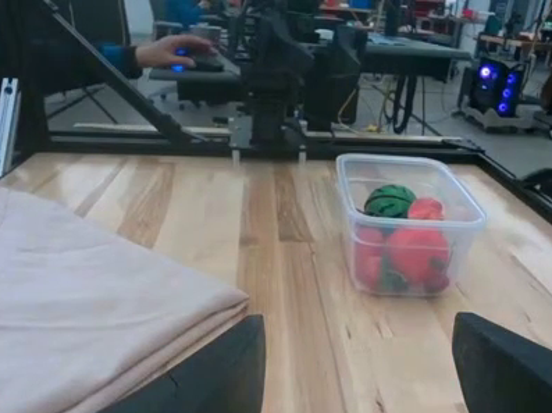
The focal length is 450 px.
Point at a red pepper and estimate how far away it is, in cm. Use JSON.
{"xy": [419, 252], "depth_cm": 38.8}
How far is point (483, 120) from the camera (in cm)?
452.8
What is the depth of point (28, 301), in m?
0.364
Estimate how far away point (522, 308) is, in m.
0.418
